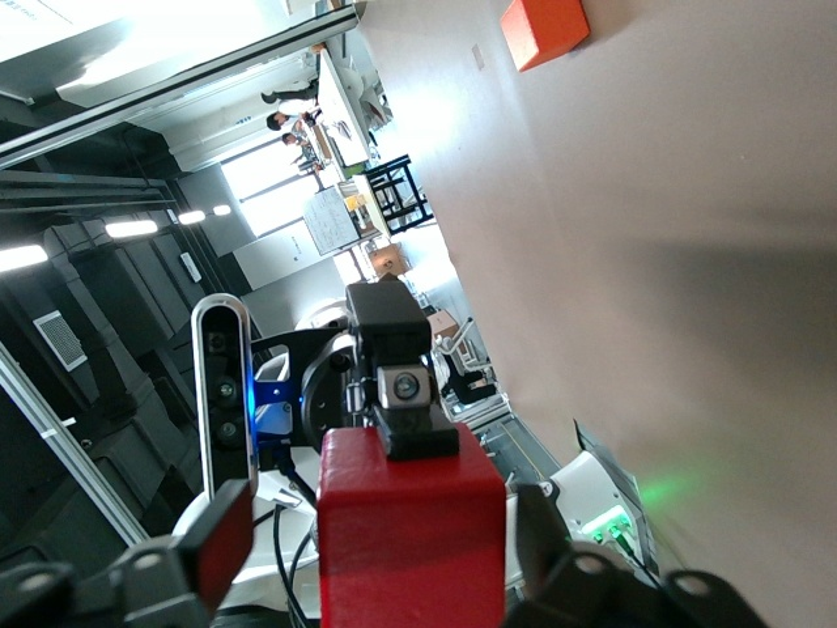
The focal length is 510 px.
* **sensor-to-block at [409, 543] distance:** 14 centimeters.
